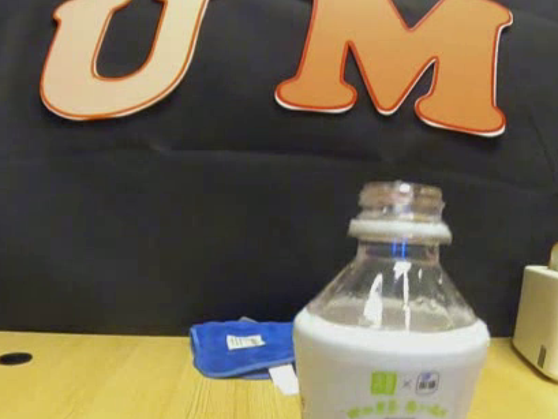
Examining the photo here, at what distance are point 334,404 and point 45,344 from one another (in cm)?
60.1

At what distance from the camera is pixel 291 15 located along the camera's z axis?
2.063 feet

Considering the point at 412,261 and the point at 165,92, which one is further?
the point at 165,92

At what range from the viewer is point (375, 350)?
0.316 ft

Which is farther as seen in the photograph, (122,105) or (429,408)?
(122,105)

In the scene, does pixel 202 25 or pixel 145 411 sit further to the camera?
pixel 202 25

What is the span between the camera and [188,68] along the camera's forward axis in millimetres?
623

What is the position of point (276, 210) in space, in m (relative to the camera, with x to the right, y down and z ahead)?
(-0.004, 0.002, 0.624)

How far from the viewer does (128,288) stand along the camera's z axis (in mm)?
617

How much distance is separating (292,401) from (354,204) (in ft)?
1.109

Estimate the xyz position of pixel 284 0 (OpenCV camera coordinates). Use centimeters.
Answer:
(-0.9, -38.7, 63.0)

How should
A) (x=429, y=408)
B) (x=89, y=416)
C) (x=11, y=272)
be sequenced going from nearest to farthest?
(x=429, y=408)
(x=89, y=416)
(x=11, y=272)

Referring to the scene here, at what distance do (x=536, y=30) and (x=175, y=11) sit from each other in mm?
597

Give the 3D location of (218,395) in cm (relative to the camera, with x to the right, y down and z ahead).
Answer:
(-7.1, 22.0, 42.5)

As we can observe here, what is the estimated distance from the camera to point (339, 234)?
63.7cm

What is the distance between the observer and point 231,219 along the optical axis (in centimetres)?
62.1

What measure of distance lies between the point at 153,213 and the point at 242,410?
34.5 centimetres

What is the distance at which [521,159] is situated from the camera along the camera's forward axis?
0.624 meters

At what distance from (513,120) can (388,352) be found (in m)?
0.663

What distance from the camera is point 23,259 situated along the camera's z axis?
60.3 centimetres

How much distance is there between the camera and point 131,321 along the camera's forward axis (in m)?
0.621

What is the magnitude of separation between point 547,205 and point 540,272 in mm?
162

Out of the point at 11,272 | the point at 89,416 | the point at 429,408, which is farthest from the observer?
the point at 11,272
